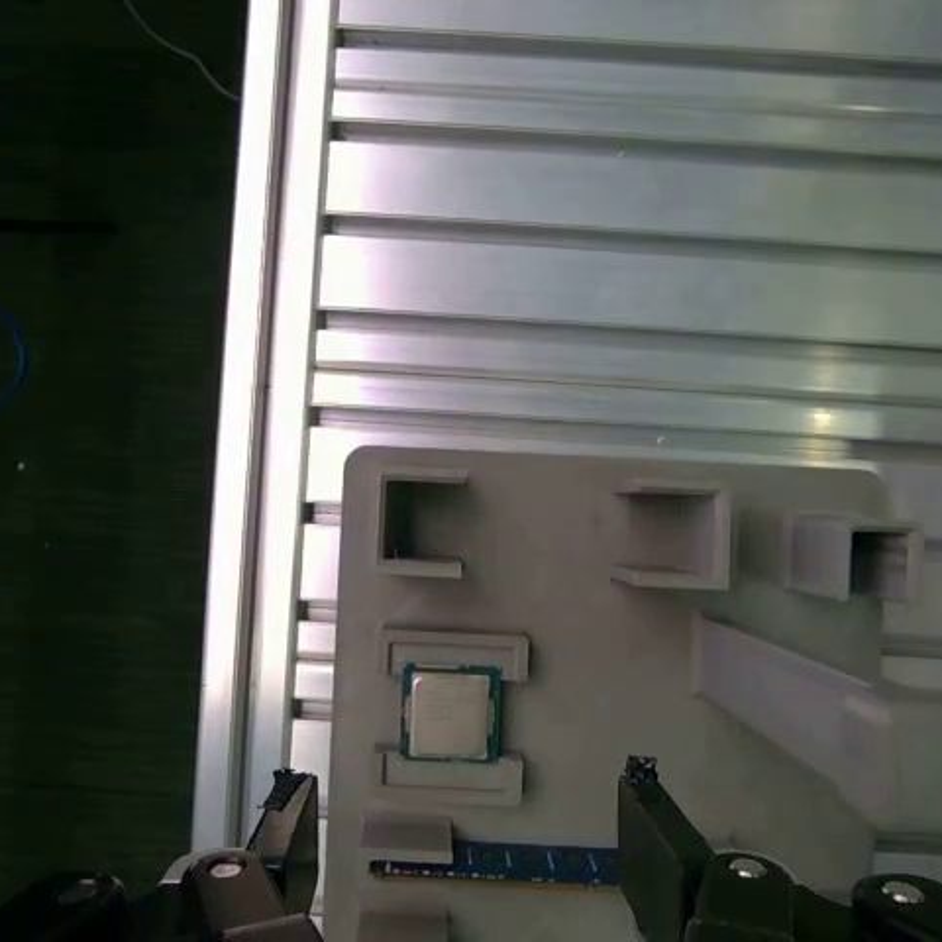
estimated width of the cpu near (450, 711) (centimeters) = 3.8
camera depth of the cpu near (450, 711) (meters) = 0.297
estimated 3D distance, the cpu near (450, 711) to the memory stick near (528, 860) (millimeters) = 66
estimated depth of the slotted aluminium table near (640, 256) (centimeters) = 32.2
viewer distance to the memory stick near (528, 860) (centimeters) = 29.7
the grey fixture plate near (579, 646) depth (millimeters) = 311
